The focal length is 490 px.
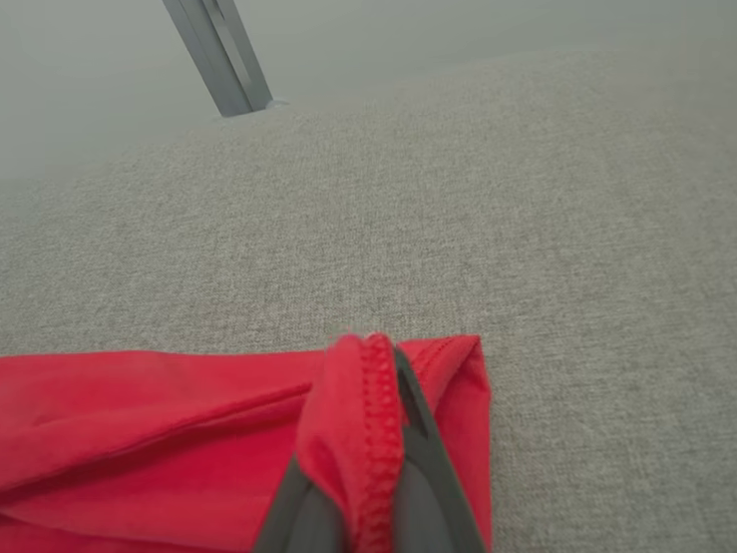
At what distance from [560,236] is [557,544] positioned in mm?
105

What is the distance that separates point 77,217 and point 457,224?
0.214 metres

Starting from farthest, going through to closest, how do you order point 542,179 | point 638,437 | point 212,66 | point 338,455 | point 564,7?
point 212,66
point 564,7
point 542,179
point 638,437
point 338,455

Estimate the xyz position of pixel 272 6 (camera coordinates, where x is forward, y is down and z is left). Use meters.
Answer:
(0.557, -0.291, 0.104)

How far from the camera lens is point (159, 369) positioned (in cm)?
16.2

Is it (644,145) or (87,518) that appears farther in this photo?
(644,145)

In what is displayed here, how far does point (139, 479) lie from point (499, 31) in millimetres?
564

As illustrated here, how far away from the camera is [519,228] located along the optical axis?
0.185m

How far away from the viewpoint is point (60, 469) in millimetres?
136

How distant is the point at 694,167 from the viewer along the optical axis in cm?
19.0

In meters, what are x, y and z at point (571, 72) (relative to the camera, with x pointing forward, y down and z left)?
(0.268, -0.107, -0.106)

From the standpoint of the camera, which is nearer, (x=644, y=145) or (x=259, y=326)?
(x=259, y=326)

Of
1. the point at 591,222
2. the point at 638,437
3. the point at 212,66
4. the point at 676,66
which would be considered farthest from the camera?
the point at 212,66

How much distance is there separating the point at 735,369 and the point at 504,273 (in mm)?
71

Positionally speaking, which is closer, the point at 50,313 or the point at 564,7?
the point at 50,313

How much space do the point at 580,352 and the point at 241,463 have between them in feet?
0.335

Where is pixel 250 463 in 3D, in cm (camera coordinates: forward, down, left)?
(13.2, 5.2, 3.3)

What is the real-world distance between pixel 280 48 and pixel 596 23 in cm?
34.4

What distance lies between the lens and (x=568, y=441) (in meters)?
0.125

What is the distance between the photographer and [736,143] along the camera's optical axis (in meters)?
0.195

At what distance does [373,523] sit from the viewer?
65 millimetres

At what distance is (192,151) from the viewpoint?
0.313 m

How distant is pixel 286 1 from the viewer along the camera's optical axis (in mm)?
553
